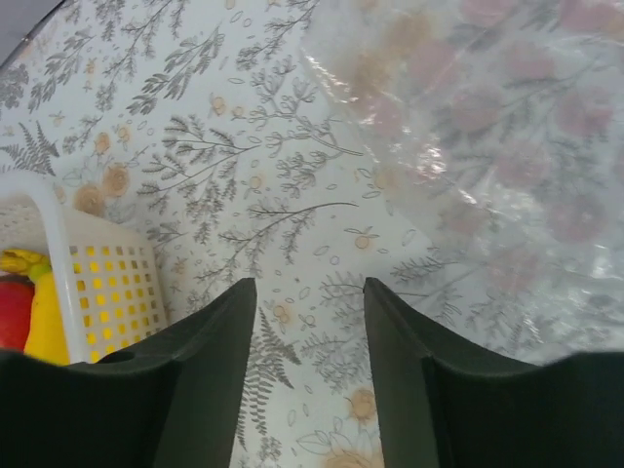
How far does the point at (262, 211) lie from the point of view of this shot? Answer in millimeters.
275
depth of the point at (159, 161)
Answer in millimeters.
312
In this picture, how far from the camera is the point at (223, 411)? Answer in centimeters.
9.9
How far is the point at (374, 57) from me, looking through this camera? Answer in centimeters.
24.0
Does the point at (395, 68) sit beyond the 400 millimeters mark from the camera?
no
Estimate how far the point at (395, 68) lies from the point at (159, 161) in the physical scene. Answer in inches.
7.7
